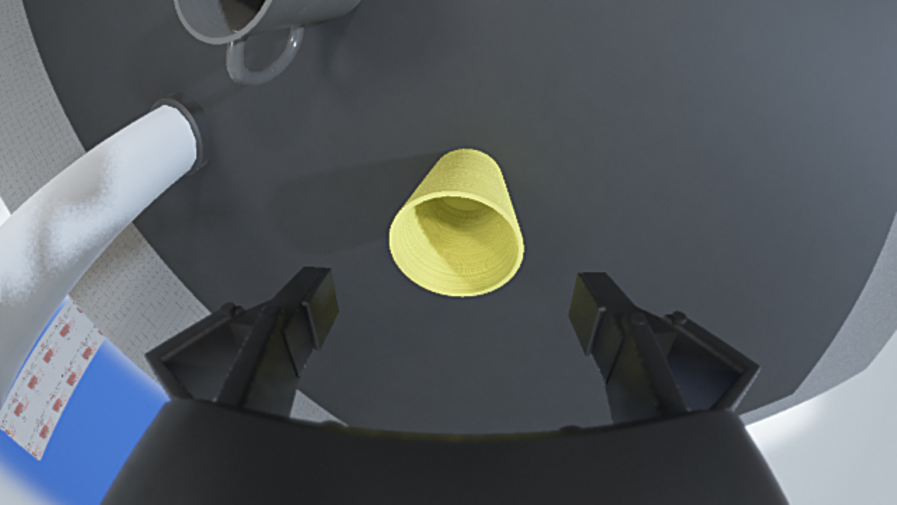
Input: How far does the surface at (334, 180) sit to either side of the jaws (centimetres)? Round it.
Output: About 11 centimetres left.
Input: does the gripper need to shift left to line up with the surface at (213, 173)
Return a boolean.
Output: true
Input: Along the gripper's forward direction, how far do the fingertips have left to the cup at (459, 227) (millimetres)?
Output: 160 millimetres or so.
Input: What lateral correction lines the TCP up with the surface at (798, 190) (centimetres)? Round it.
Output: My estimate is 36 centimetres right.
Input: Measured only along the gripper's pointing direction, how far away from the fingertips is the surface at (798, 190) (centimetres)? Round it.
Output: It's 13 centimetres.
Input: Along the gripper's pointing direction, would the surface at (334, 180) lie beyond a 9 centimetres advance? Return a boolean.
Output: true
